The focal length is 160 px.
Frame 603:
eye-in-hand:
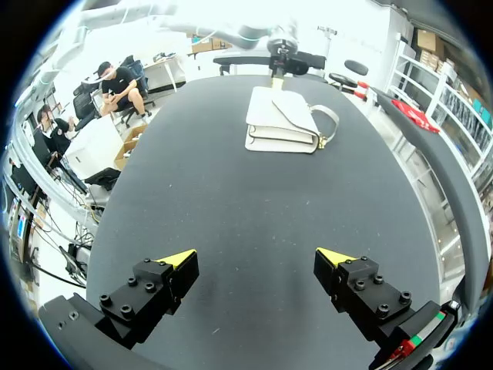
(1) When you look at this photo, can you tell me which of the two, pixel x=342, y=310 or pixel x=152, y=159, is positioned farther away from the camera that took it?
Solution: pixel x=152, y=159
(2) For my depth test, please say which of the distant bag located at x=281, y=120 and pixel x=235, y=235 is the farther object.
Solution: distant bag located at x=281, y=120
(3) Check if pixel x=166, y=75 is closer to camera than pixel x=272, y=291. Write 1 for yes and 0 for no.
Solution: 0
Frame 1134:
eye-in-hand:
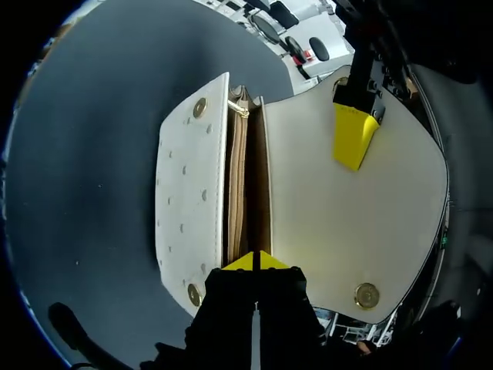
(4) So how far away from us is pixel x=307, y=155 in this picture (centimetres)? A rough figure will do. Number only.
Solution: 12
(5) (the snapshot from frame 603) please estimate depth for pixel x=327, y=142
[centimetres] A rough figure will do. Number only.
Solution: 33
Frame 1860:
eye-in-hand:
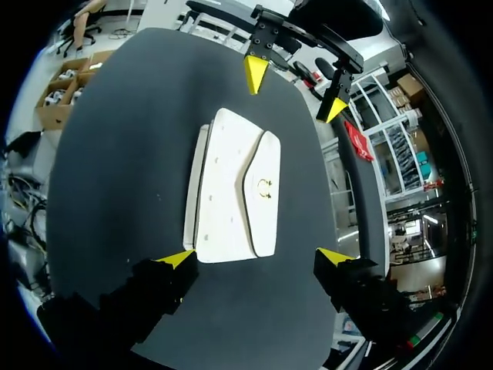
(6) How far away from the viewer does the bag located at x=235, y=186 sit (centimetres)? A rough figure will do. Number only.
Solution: 20
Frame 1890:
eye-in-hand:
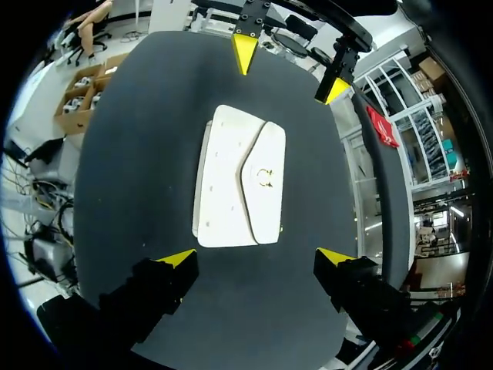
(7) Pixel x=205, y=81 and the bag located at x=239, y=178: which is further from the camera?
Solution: pixel x=205, y=81
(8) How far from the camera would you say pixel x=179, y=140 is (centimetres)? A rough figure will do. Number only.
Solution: 26
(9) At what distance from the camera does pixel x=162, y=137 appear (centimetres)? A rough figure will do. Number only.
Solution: 24
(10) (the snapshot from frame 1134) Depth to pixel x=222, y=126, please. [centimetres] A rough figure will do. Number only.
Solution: 11
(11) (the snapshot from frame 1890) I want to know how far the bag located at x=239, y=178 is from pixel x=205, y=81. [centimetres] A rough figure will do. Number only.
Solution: 27
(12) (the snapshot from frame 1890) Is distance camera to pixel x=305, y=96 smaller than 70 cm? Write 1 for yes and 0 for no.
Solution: 1
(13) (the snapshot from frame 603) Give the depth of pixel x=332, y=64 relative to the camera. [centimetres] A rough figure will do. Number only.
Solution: 203
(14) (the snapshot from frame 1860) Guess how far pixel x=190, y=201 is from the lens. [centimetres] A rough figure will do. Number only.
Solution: 21
